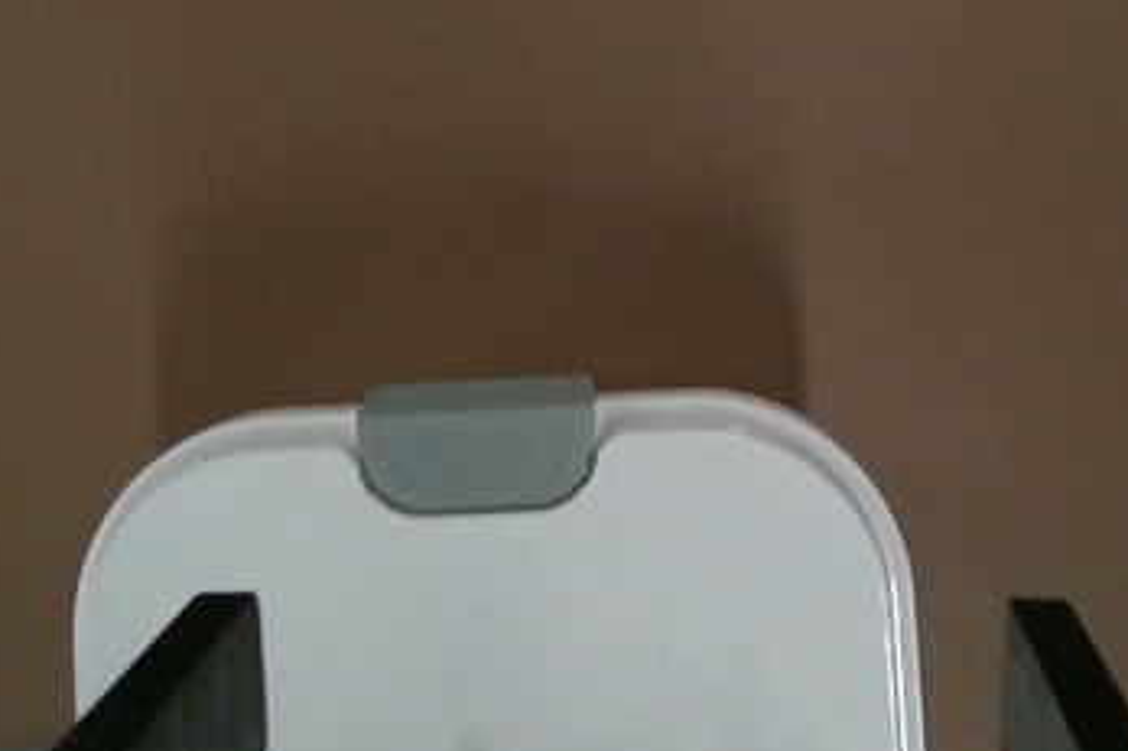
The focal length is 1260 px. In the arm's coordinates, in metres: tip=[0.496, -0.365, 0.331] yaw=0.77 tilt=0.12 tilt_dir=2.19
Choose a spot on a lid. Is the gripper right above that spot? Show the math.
Lid: pixel (590, 645)
Spot straight below the gripper: (665, 435)
Error right in the picture ≈ -0.021 m
Error up in the picture ≈ -0.058 m
Picture right, in the arm's axes = (cos(yaw), sin(yaw)) = (cos(0.77), sin(0.77)) = (0.718, 0.696)
Picture up, in the arm's axes = (-sin(yaw), cos(yaw)) = (-0.696, 0.718)
Move = error right * picture right + error up * picture up = -0.021 * (0.718, 0.696) + (-0.058) * (-0.696, 0.718) = (0.025, -0.056) m
Target = tip + move = (0.496, -0.365) + (0.025, -0.056) = (0.521, -0.421) m
Distance to move = sqrt(0.025^2 + (-0.056)^2) = 0.061 m
Lined up (within 0.02 m)? 0.061 >= 0.02, so no
